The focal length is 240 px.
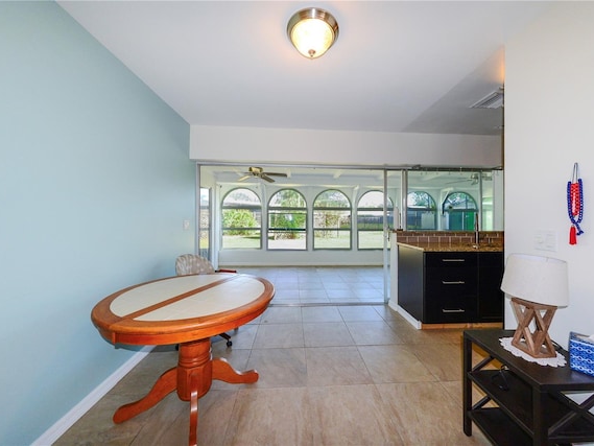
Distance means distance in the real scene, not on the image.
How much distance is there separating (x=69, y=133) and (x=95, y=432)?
1806 mm

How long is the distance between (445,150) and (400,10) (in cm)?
259

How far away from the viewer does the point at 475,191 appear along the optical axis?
3.60 m

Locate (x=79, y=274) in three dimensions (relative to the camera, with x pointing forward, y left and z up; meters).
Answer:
(1.62, 1.40, -0.33)

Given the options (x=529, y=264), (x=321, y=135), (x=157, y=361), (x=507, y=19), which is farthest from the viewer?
(x=321, y=135)

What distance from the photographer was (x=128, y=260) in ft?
6.81

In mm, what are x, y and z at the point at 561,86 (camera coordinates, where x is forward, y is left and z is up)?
(1217, -1427, 737)

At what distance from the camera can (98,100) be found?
5.74 ft

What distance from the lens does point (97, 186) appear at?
175 cm

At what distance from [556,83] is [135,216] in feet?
10.0

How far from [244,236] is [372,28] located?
6.08 meters

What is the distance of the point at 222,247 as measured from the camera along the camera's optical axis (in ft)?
22.8

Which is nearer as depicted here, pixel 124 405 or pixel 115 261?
pixel 124 405

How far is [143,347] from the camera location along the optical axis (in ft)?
7.57

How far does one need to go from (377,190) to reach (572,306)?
5.88 m

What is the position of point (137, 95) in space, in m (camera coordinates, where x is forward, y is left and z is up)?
(2.16, 1.39, 1.12)

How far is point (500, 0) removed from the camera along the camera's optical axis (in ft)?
4.15

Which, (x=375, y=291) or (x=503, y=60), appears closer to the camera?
(x=503, y=60)

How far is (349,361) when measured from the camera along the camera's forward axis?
2.11 m

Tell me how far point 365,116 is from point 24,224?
3008 millimetres

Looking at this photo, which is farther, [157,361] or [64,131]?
[157,361]

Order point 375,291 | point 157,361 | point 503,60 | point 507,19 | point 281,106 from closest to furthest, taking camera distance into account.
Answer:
point 507,19, point 503,60, point 157,361, point 281,106, point 375,291

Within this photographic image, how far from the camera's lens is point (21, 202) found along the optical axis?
4.15ft
